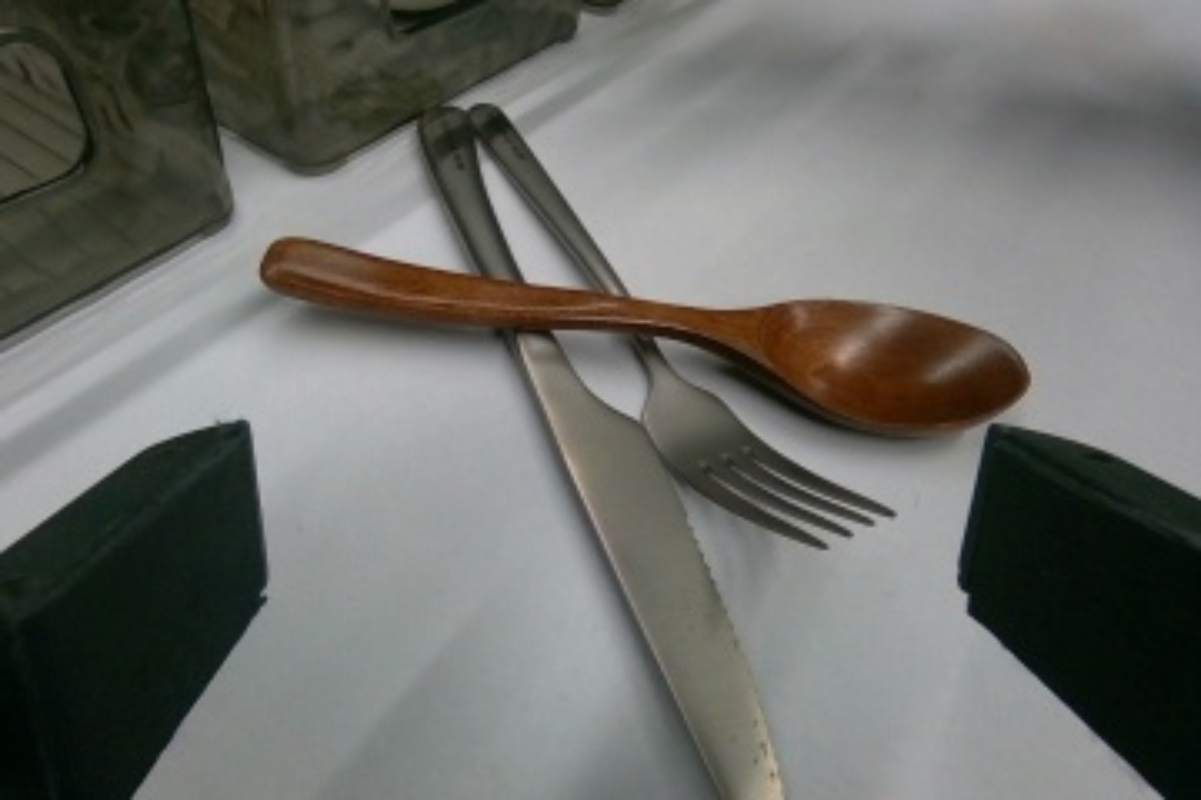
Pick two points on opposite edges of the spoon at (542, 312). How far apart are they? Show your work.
Real size ~ 18.2 cm
Edge pixels: (261, 265), (1021, 392)
Size in pixels = sqrt((1021 - 261)**2 + (392 - 265)**2) = 771 px
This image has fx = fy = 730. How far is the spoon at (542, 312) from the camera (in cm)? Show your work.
Distance from the camera = focal length * real size / size in pixels = 730 * 18.2 / 771 = 17.2 cm
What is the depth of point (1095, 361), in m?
0.204
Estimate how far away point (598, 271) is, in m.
0.201
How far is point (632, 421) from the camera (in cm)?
16.7
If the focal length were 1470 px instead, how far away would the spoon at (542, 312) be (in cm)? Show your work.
Distance from the camera = focal length * real size / size in pixels = 1470 * 18.2 / 771 = 34.7 cm
